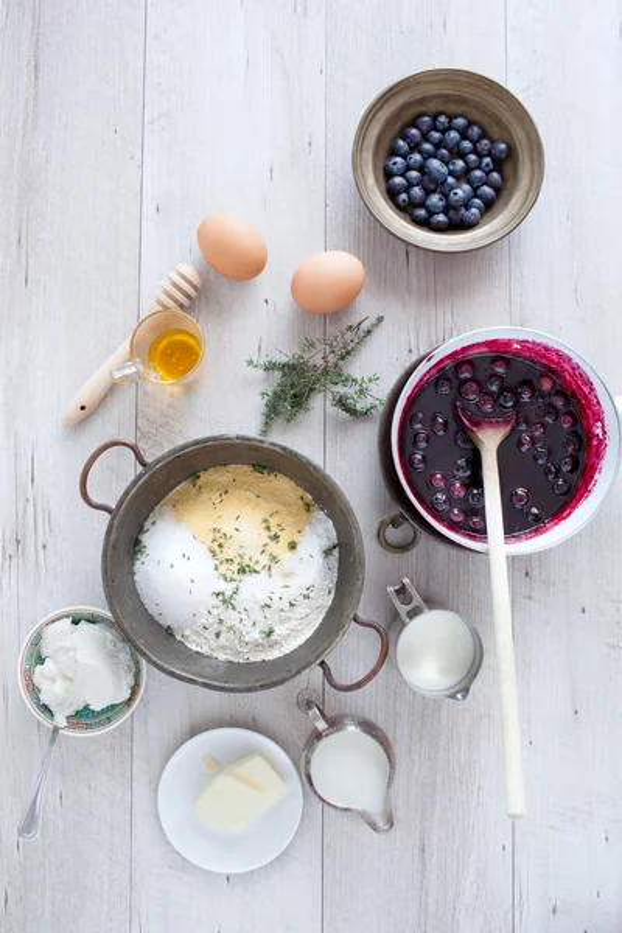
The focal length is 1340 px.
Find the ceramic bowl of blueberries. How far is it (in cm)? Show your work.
Pixel: (448, 160)
Endpoints: (356, 132), (540, 187)
Apparent size = √((540 − 356)² + (187 − 132)²) = 192 px
True size ≈ 14.7 cm
Depth = focal length × true size ÷ apparent size = 1340 × 14.7 ÷ 192 = 102.6 cm
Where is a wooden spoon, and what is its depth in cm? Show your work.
Pixel: (499, 596)
Endpoints: (484, 419), (518, 817)
Apparent size = √((518 − 484)² + (817 − 419)²) = 399 px
True size ≈ 28.7 cm
Depth = focal length × true size ÷ apparent size = 1340 × 28.7 ÷ 399 = 96.4 cm
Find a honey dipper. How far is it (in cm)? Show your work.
Pixel: (101, 378)
Endpoints: (64, 426), (193, 266)
Apparent size = √((193 − 64)² + (426 − 266)²) = 206 px
True size ≈ 15.9 cm
Depth = focal length × true size ÷ apparent size = 1340 × 15.9 ÷ 206 = 103.4 cm
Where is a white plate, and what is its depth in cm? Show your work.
Pixel: (213, 840)
Endpoints: (185, 744), (266, 863)
Apparent size = √((266 − 185)² + (863 − 744)²) = 144 px
True size ≈ 11.2 cm
Depth = focal length × true size ÷ apparent size = 1340 × 11.2 ÷ 144 = 104.2 cm
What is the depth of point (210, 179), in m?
1.061
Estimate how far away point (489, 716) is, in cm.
105.8
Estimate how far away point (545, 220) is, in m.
1.071
